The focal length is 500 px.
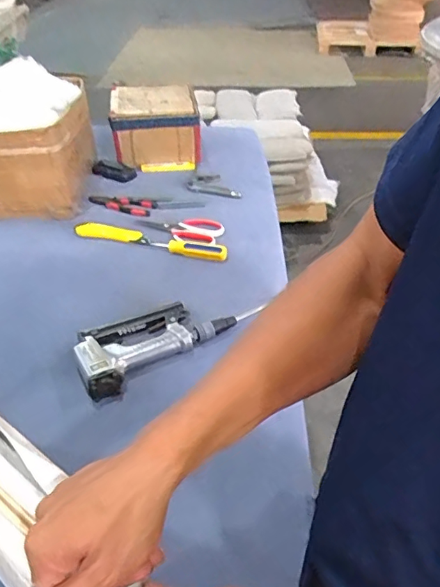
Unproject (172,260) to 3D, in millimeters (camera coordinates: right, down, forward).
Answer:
(-94, -64, 998)

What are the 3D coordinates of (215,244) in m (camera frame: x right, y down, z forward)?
(-0.009, -0.095, 1.001)

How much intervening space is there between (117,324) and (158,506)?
521mm

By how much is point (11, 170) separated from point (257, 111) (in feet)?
6.383

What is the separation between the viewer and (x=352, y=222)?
2.561m

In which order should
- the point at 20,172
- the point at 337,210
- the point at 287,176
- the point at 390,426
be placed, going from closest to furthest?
the point at 390,426
the point at 20,172
the point at 287,176
the point at 337,210

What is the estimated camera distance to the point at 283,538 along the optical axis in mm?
571

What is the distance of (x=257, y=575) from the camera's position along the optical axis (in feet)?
1.778

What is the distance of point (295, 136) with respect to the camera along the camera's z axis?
2443 millimetres

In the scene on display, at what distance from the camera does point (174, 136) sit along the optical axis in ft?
4.073

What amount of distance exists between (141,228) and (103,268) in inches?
4.88

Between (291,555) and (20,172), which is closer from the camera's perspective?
(291,555)

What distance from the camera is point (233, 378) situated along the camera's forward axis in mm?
343

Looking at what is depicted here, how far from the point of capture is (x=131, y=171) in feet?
4.138

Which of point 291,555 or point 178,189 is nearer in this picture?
point 291,555

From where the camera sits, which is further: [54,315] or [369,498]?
[54,315]

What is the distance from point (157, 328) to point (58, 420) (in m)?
0.213

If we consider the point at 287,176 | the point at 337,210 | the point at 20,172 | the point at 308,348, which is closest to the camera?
the point at 308,348

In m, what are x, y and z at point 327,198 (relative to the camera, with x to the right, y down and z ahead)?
(0.529, -0.464, 2.496)

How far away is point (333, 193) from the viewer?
255.2 centimetres

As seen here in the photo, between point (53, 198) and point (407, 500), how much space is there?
0.976 m

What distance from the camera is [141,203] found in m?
1.139

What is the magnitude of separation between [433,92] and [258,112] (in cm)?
86.1
